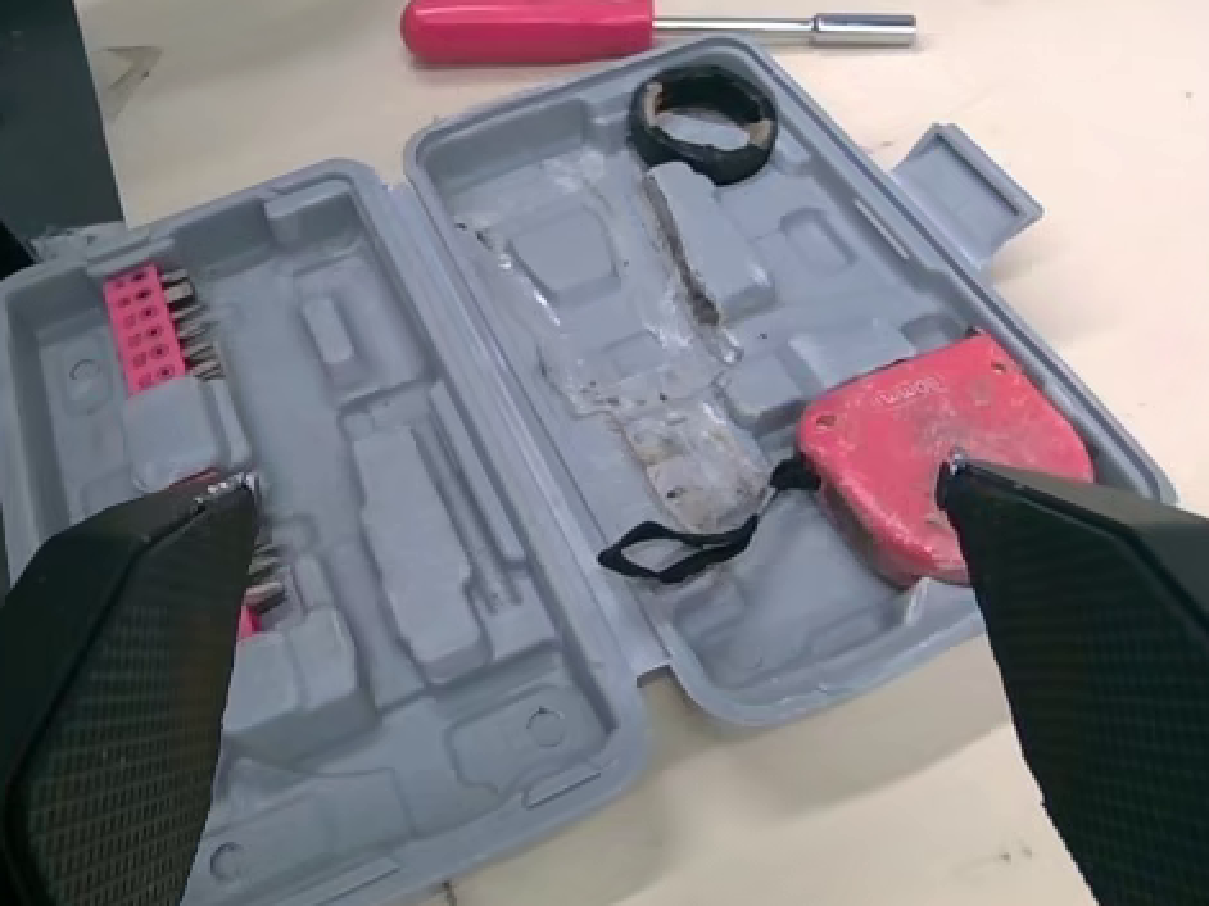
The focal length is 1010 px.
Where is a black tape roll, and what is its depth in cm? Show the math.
Position in the image: (707, 85)
Endpoints: (632, 101), (773, 140)
Size in pixels = √((773 - 632)² + (140 - 101)²) = 146 px
Actual size ≈ 4.5 cm
Depth = focal length × actual size / size in pixels = 1010 × 4.5 / 146 = 31.1 cm
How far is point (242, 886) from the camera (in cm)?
19.9
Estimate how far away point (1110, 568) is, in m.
0.073
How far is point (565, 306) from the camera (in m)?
0.284
